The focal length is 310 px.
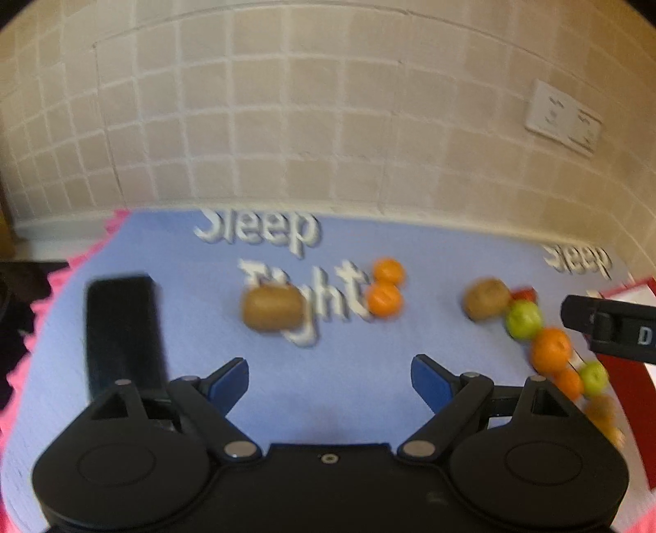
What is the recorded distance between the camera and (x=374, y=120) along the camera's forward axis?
36.9cm

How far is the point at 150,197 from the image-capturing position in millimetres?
461

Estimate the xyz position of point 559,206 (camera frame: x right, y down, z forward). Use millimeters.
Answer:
(371, -133, 396)

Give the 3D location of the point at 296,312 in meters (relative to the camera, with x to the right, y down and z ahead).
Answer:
(-0.038, 0.024, 0.287)

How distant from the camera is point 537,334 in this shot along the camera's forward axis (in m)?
0.301

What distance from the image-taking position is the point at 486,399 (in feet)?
0.262

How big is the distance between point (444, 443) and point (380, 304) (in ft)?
0.862

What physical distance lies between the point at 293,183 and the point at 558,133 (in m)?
0.418

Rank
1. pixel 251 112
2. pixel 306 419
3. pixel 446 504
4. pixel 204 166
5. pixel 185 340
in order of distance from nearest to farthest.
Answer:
pixel 446 504 → pixel 306 419 → pixel 185 340 → pixel 251 112 → pixel 204 166

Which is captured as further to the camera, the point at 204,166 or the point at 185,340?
the point at 204,166

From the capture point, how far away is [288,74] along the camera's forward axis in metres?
0.333

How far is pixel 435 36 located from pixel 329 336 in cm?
38.9

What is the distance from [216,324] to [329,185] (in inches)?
10.51

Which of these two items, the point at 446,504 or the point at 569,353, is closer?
the point at 446,504

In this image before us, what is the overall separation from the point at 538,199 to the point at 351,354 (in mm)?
386

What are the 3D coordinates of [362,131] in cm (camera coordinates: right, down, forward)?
(3.6, -21.5, 38.3)

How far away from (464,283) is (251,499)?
15.04 inches

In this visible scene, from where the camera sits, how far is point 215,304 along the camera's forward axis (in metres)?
0.328

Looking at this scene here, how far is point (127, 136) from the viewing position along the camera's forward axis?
1.234ft

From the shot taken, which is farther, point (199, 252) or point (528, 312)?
point (199, 252)

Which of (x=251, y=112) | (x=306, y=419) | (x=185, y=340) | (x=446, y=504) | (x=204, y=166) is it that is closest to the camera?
(x=446, y=504)

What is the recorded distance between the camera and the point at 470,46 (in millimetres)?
270

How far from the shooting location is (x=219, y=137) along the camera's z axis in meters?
0.398
